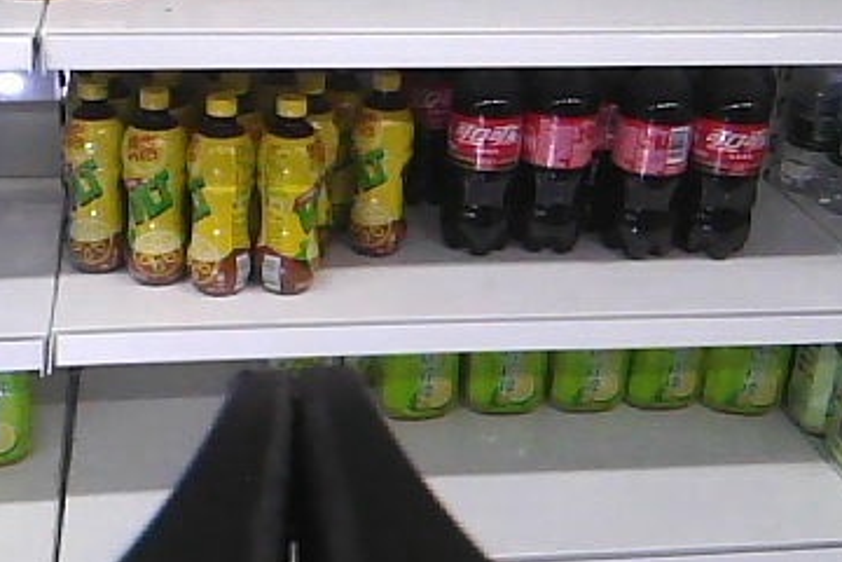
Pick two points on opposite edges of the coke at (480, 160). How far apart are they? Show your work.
Real size ≈ 7.1 cm
Opposite edges: (447, 158), (515, 164)
Apparent size = √((515 - 447)² + (164 - 158)²) = 68 px
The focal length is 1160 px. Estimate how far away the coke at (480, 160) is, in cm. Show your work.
Distance from the camera = focal length × real size / apparent size = 1160 × 7.1 / 68 = 121.1 cm
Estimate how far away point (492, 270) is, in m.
1.243
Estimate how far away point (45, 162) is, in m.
1.410
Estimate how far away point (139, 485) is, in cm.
128.9
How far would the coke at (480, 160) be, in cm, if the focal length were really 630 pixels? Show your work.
Distance from the camera = focal length × real size / apparent size = 630 × 7.1 / 68 = 65.8 cm
